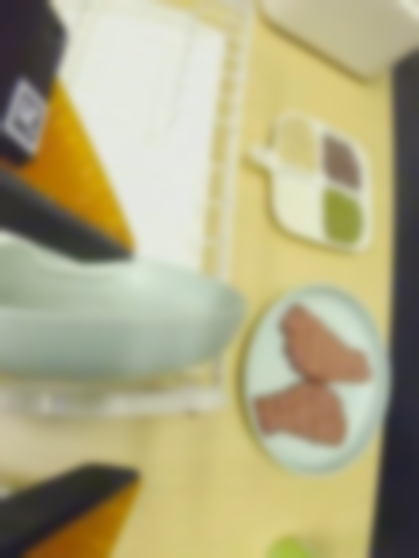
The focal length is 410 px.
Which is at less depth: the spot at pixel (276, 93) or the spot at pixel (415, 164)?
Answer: The spot at pixel (276, 93).
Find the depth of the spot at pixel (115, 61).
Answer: 0.371 m.
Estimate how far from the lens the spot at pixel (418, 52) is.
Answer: 0.608 m.
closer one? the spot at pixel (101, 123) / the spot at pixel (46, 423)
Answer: The spot at pixel (46, 423).
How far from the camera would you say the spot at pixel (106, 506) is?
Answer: 0.115 m.
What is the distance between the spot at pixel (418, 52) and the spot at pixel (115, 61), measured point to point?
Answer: 0.633 m.
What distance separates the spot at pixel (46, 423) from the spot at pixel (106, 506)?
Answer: 0.228 m.
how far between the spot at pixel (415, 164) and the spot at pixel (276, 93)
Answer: 0.318 m.
